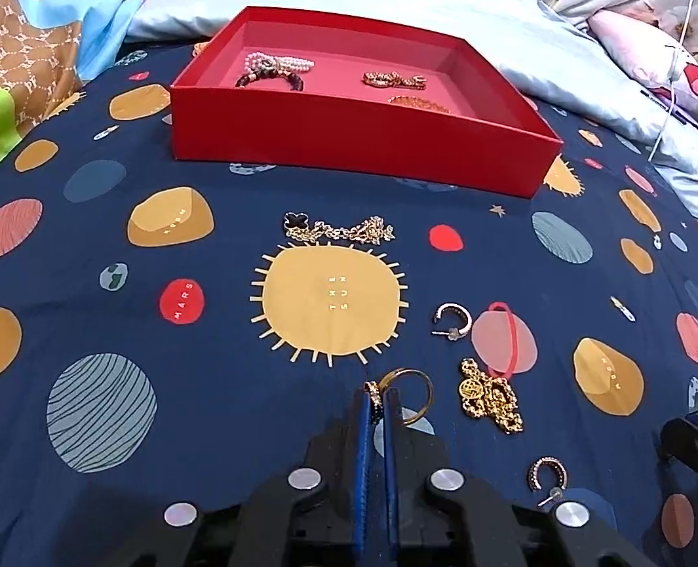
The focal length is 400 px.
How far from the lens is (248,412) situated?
5.40 inches

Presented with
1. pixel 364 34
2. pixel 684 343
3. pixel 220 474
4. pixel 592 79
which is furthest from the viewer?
pixel 592 79

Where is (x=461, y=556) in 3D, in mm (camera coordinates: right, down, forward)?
(19, 48, 58)

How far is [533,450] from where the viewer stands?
14.3cm

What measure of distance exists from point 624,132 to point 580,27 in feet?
2.664

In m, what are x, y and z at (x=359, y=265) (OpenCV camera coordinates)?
(0.005, -0.009, 0.190)

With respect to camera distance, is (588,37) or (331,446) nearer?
(331,446)

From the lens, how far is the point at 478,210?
9.29 inches

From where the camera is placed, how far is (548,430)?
0.150 meters

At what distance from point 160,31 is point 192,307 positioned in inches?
14.68

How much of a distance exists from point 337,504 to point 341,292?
0.114 meters

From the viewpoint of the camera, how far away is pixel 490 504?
0.066 meters

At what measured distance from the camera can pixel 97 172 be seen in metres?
0.207

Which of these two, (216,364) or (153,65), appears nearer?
(216,364)

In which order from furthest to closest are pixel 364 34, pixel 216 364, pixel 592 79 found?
pixel 592 79, pixel 364 34, pixel 216 364

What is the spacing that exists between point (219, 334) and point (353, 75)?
299mm

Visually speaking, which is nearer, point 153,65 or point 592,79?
point 153,65

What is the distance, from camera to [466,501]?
6.7cm

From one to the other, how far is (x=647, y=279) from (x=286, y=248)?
250mm

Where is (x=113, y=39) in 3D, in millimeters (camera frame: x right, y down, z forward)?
(-258, -263, 321)

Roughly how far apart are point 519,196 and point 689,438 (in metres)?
0.190

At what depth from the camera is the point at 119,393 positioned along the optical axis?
5.11 inches

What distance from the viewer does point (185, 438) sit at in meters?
0.126
